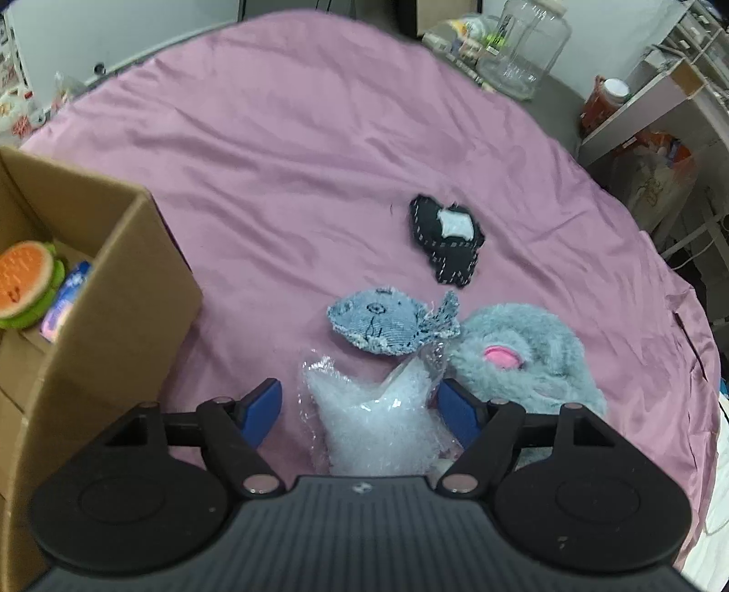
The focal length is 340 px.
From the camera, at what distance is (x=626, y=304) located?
0.805 ft

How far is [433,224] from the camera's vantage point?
219 millimetres

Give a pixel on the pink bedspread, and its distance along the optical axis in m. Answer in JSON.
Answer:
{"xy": [283, 137], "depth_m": 0.238}

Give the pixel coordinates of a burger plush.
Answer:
[25,283]

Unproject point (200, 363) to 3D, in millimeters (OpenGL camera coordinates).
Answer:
(-83, -31, -161)

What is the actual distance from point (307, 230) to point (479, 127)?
0.743 ft

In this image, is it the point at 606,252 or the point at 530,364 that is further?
the point at 606,252

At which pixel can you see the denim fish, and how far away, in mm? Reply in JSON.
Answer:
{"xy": [387, 326], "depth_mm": 166}

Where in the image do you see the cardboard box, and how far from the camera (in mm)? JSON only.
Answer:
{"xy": [114, 292], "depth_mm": 90}

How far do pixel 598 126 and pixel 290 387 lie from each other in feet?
2.10

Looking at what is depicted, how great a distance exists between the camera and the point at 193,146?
214mm

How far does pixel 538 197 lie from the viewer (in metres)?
0.28

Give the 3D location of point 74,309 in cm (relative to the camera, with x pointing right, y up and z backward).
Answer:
(-8.3, -0.2, -7.3)

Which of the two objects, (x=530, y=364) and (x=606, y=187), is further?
(x=606, y=187)

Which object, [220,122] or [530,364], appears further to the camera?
[220,122]

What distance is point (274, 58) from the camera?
0.918 feet

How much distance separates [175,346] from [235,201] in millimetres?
110

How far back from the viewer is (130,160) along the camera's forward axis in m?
0.20

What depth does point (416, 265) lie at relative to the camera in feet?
0.71

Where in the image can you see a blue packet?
(66,296)

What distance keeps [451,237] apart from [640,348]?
0.696ft

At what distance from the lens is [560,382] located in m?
0.13
